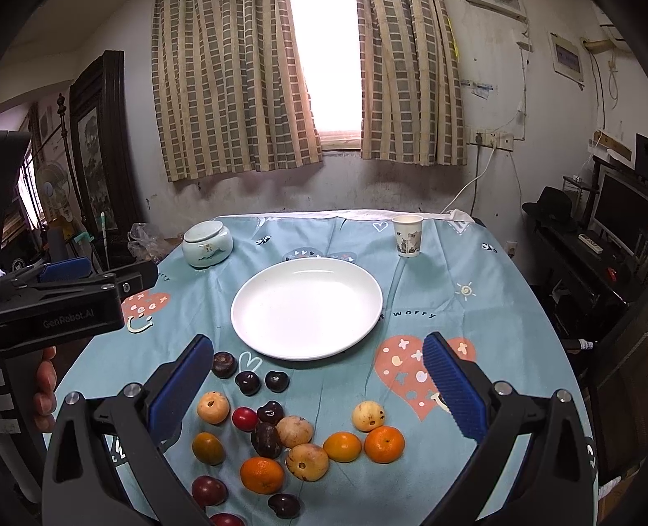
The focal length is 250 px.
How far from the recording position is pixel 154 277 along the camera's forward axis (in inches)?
5.61

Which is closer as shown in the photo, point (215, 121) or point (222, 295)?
point (222, 295)

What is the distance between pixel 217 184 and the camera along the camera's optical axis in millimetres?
1274

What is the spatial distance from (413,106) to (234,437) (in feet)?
3.576

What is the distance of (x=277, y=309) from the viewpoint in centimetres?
44.4

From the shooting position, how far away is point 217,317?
16.84 inches

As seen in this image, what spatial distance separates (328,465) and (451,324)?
284 millimetres

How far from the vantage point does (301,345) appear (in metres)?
0.370

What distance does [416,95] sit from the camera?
30.51 inches

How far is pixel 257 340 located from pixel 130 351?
10.39 inches

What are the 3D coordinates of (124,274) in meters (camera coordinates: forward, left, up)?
(0.118, 0.119, -0.007)

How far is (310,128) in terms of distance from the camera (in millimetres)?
1013

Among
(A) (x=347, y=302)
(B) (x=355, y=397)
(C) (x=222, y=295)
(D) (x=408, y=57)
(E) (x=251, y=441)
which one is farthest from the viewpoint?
(D) (x=408, y=57)

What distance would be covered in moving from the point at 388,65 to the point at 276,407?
109.9cm

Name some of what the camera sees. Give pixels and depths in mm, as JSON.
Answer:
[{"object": "pale round fruit", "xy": [368, 416], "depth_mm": 244}, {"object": "white plate", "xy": [306, 308], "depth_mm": 441}, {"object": "table", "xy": [487, 290], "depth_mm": 409}]

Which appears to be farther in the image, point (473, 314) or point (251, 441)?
point (473, 314)

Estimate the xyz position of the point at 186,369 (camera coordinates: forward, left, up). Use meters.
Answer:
(0.081, 0.053, -0.041)

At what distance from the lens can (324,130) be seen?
1069mm
